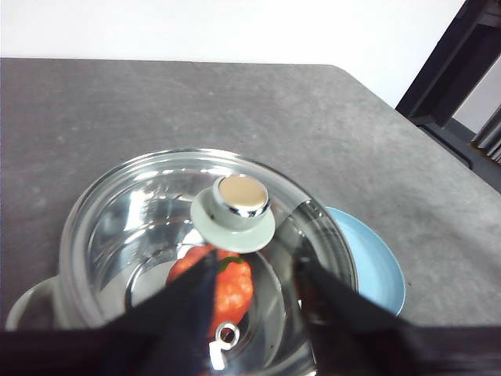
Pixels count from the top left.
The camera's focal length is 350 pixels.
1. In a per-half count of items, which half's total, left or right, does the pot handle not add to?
right
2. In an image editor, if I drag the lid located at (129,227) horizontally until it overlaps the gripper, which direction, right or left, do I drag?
right
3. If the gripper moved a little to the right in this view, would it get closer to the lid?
no
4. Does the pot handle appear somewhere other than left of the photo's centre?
no
